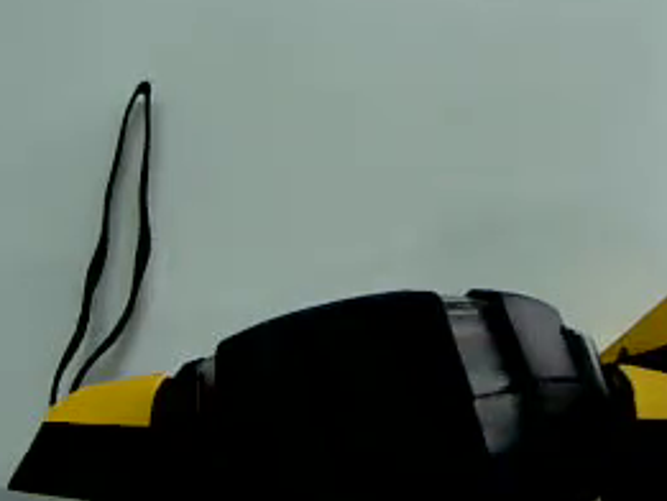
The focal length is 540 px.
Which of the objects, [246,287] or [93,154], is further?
[93,154]

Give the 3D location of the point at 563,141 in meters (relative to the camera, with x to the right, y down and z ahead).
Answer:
(0.098, -0.045, 0.213)

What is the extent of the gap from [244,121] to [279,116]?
0.048 ft

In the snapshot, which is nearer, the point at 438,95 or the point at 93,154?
the point at 93,154

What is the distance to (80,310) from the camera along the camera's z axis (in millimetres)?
162

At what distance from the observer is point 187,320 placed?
0.16 m

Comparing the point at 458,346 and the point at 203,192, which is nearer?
the point at 458,346

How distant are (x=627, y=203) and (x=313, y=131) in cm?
13.1

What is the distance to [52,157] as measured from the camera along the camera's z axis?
0.19 m

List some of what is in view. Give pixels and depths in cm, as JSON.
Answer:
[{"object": "black tape measure", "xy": [389, 471], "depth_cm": 7.2}]

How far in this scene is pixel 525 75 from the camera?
0.776 ft

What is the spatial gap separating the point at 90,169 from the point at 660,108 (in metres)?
0.27

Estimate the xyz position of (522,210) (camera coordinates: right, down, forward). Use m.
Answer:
(0.070, -0.014, 0.192)

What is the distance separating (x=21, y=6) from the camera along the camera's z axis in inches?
9.76

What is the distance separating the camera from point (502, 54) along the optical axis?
0.24 metres

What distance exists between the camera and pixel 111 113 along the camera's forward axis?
0.682 ft

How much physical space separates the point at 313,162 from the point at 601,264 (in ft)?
0.37

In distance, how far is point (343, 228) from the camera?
185mm
